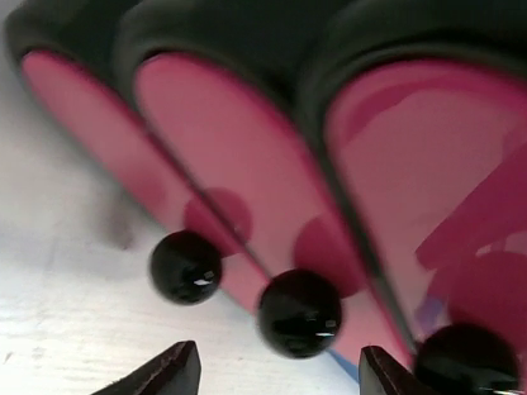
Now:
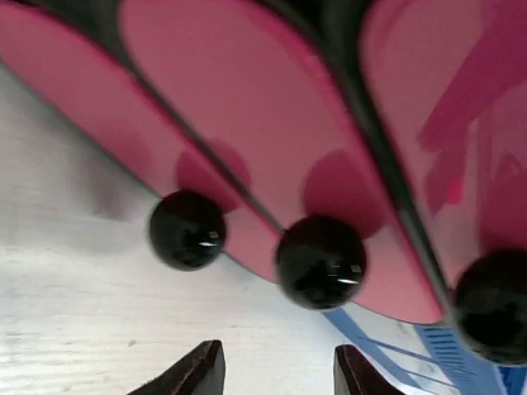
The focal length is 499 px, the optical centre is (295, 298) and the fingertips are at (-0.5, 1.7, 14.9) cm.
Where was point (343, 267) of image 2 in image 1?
[319, 321]
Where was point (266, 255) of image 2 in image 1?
[253, 298]
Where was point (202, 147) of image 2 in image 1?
[204, 198]
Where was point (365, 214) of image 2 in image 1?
[345, 276]
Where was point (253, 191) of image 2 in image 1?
[250, 242]
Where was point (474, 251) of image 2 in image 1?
[441, 320]
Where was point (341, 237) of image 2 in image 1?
[320, 293]
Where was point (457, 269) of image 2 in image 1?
[425, 334]
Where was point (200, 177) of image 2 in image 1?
[204, 222]
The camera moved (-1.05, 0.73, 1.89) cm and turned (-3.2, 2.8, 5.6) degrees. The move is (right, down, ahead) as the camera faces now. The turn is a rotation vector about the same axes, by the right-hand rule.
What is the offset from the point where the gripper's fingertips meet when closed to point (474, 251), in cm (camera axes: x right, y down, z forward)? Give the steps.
Match in image 1: (441, 320)
Lens distortion: small
Corrected for the turn = (441, 320) rotated by (3.2, -2.8, -5.6) degrees = (415, 279)
Shift in x = 415 - 474 = -59 px
Pixels from centre = 415 - 295 = 120 px
Depth = (focal length · move right - pixels from centre · move ahead) / shift = (499 · (-1.05) - 120 · 1.89) / (-59) = (-523.95 - 226.8) / (-59) = -750.75 / (-59) = 12.7 cm
Right of the camera = (x - centre x) · depth / focal length = (474 - 295) · 12.7 / 499 = 4.6 cm
Down from the camera = (y - centre y) · depth / focal length = (251 - 298) · 12.7 / 499 = -1.2 cm
Offset = (right, down, depth) - fingertips = (4.6, -1.2, 12.7) - (-0.5, 1.7, 14.9) = (5.1, -2.9, -2.2) cm
Between the fingers? no
